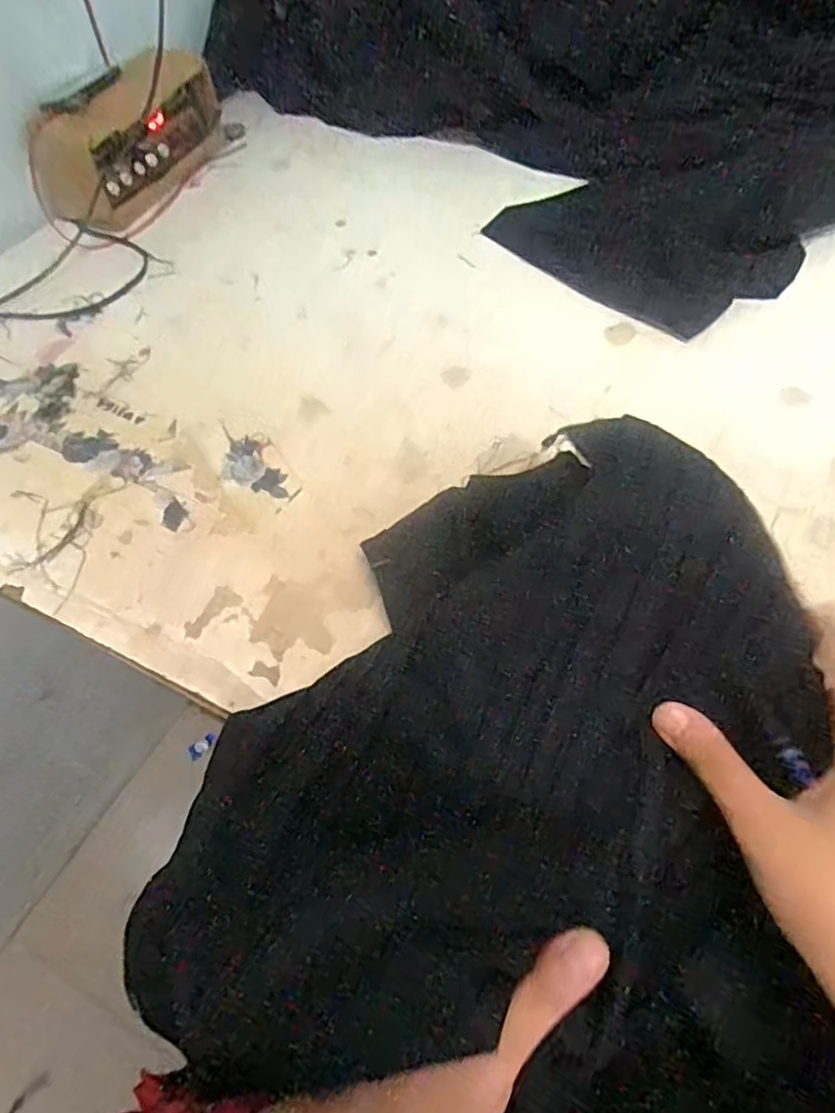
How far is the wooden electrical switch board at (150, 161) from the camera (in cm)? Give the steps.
Edge pixels: (37, 197), (218, 100)
Actual span ≈ 19.3 cm
Apparent span = sqrt((218 - 37)^2 + (197 - 100)^2) = 205 px
Focal length ≈ 660 px
Depth = focal length * actual span / apparent span = 660 * 19.3 / 205 = 62.1 cm
